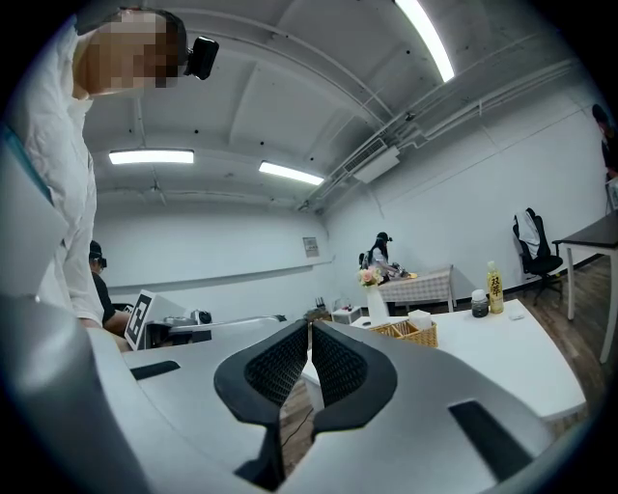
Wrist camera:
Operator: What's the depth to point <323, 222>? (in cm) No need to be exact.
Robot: Its depth is about 437 cm.
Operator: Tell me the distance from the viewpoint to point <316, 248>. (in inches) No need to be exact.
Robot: I'd say 156 in.
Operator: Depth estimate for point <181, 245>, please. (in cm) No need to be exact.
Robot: 217 cm from the camera.
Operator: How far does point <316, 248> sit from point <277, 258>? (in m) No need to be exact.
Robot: approx 1.17 m
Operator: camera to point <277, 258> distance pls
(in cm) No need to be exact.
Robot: It's about 325 cm away.
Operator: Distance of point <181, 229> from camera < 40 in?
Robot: No.
